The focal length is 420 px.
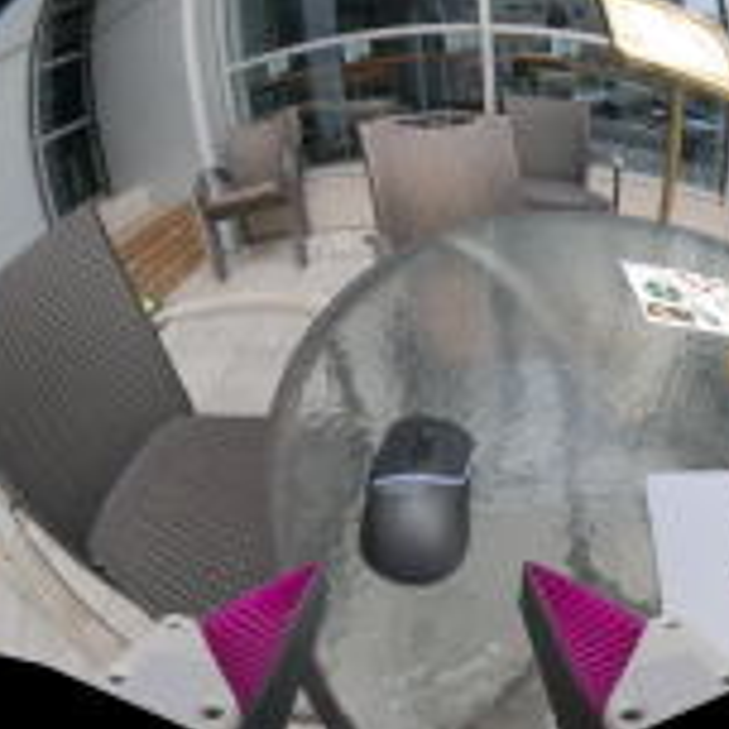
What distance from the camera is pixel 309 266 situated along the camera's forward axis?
248.1 cm

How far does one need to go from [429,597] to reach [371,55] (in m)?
3.081

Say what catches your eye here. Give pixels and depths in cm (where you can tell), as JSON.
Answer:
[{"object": "mouse", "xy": [419, 501], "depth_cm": 21.8}, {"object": "glass tabletop", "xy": [553, 376]}, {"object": "smaller printed paper", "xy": [707, 304], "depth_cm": 38.2}]

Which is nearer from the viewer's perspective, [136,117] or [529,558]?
[529,558]

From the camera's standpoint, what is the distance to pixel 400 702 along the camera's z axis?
0.519ft

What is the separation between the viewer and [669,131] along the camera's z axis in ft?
2.565

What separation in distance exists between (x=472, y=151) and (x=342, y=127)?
194.4cm

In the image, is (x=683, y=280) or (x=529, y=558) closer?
(x=529, y=558)

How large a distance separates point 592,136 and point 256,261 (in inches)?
95.56

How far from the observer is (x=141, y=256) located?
2.355m

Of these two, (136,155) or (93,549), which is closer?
(93,549)

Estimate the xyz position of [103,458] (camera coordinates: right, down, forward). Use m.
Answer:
(-0.567, 0.179, 0.751)

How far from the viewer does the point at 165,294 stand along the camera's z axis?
260.8 cm

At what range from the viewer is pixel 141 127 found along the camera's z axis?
2.388 m

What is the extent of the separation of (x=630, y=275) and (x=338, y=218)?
8.506ft

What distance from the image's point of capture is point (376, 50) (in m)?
2.252

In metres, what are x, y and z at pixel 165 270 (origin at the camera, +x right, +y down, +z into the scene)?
(-1.364, -0.656, 2.578)

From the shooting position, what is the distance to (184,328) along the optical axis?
2.146 meters
